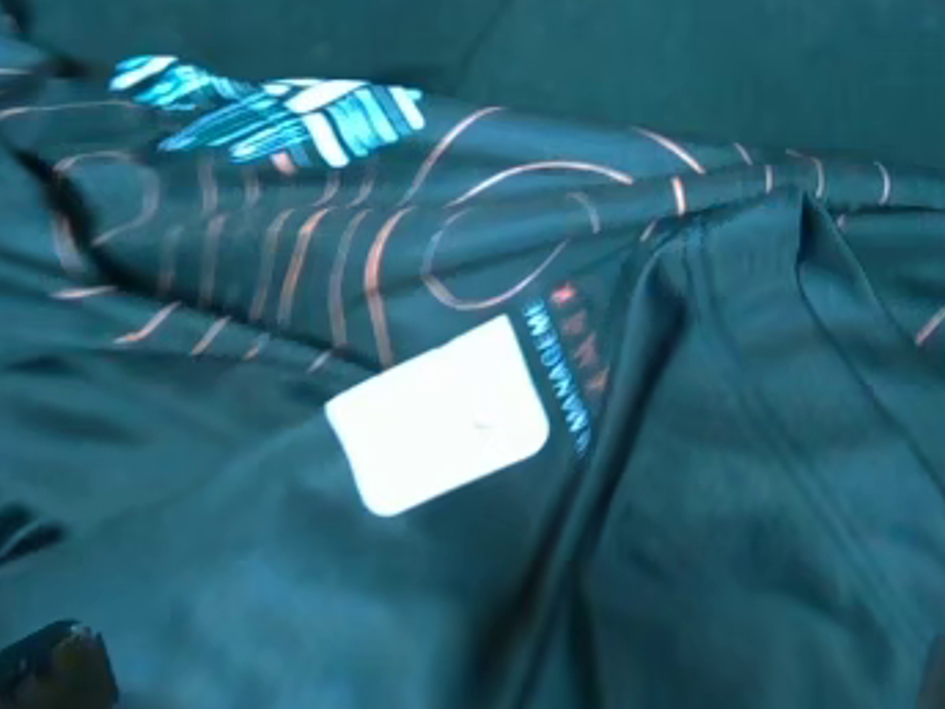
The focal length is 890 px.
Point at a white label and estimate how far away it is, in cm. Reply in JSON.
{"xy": [440, 421], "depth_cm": 16.9}
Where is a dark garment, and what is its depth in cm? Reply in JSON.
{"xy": [776, 347], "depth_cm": 16.1}
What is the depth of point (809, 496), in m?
0.160
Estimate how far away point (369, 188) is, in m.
0.178
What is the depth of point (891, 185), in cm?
15.7
